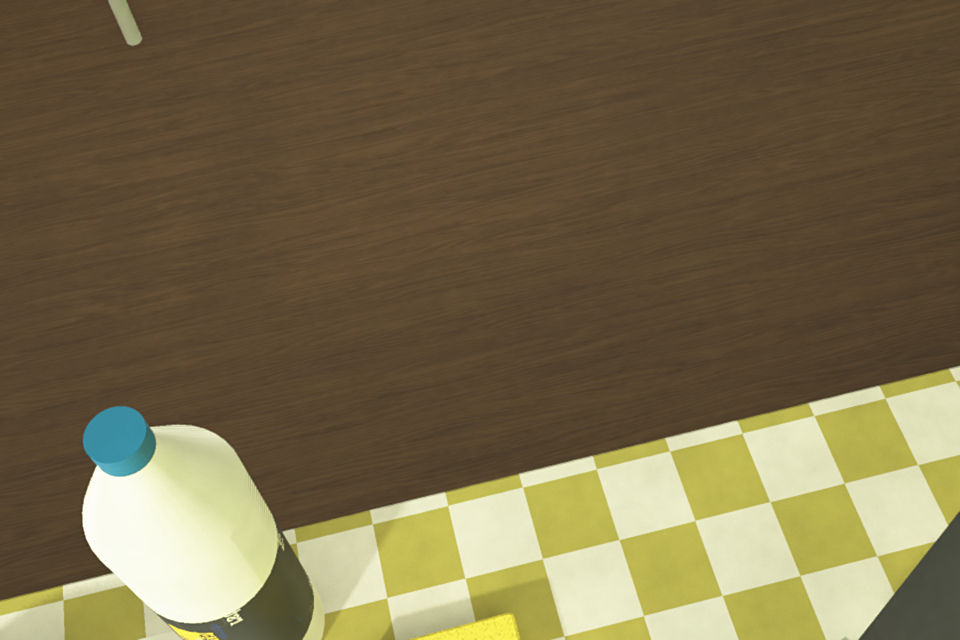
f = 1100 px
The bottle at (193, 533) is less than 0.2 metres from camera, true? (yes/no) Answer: no
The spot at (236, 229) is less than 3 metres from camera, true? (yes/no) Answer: yes
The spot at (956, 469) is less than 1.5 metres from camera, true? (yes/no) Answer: yes
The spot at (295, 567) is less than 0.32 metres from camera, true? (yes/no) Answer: no
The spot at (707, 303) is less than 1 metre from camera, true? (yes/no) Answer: no
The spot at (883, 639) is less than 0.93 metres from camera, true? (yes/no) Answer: yes
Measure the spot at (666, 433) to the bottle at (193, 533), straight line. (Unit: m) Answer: 1.030 metres
